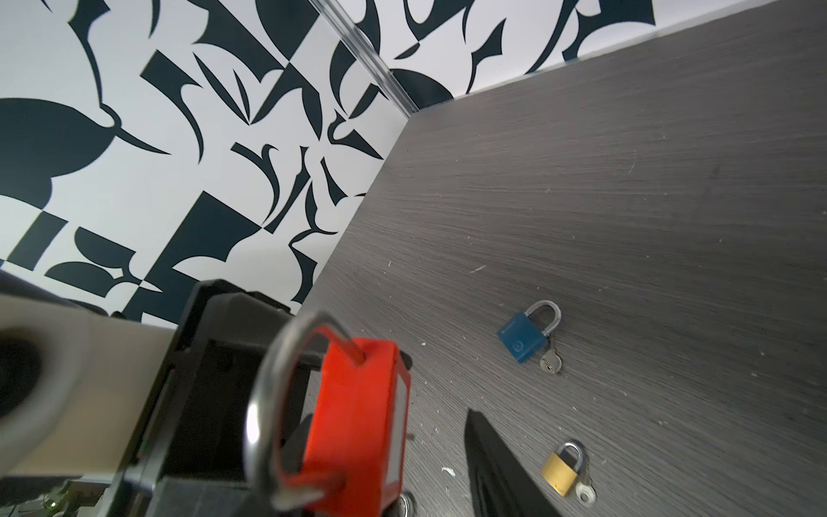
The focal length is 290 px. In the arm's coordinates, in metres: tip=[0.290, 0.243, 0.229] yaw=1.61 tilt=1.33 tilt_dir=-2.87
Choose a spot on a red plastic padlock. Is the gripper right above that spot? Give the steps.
Red plastic padlock: at (349, 480)
Where the gripper would land: (391, 426)
Error right in the picture ≈ 0.006 m (measured in the arm's xy plane; from this camera angle, the point appears left of the landing spot)
Error up in the picture ≈ -0.016 m
Picture right, in the arm's axes = (cos(yaw), sin(yaw)) = (cos(1.61), sin(1.61)) = (-0.039, 0.999)
Picture up, in the arm's axes = (-sin(yaw), cos(yaw)) = (-0.999, -0.039)
Move = error right * picture right + error up * picture up = 0.006 * (-0.039, 0.999) + (-0.016) * (-0.999, -0.039) = (0.016, 0.007) m
Goal = tip + move = (0.290, 0.243) + (0.016, 0.007) = (0.306, 0.250) m
Length of the move = sqrt(0.016^2 + 0.007^2) = 0.017 m
Lined up (within 0.02 m)? 0.017 < 0.02, so yes
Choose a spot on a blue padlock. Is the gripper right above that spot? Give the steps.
Blue padlock: at (523, 338)
Where the gripper would land: (391, 426)
Error right in the picture ≈ -0.007 m (measured in the arm's xy plane; from this camera angle, the point appears right of the landing spot)
Error up in the picture ≈ 0.116 m
Picture right, in the arm's axes = (cos(yaw), sin(yaw)) = (cos(1.61), sin(1.61)) = (-0.039, 0.999)
Picture up, in the arm's axes = (-sin(yaw), cos(yaw)) = (-0.999, -0.039)
Move = error right * picture right + error up * picture up = -0.007 * (-0.039, 0.999) + 0.116 * (-0.999, -0.039) = (-0.116, -0.012) m
Goal = tip + move = (0.290, 0.243) + (-0.116, -0.012) = (0.174, 0.231) m
Length of the move = sqrt((-0.116)^2 + (-0.012)^2) = 0.117 m
Lined up (within 0.02 m)? 0.117 >= 0.02, so no
